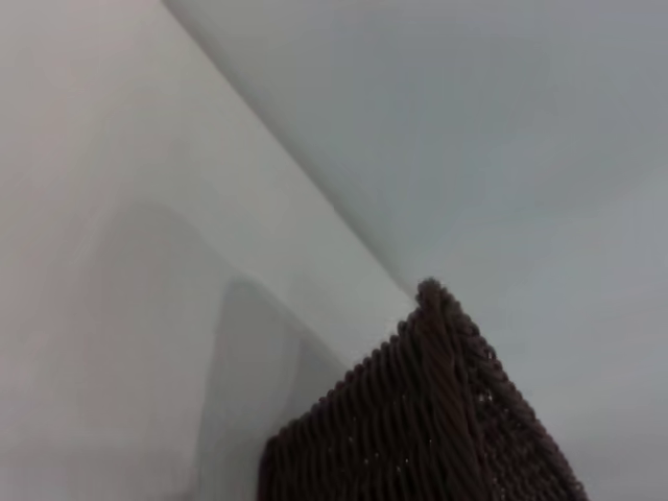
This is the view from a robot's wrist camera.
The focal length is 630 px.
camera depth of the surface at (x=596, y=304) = 57cm.
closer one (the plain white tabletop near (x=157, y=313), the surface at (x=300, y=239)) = The plain white tabletop near (x=157, y=313).
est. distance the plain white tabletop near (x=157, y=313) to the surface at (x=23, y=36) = 12cm.
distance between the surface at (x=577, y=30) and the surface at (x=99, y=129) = 28cm.
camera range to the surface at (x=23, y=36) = 25cm.
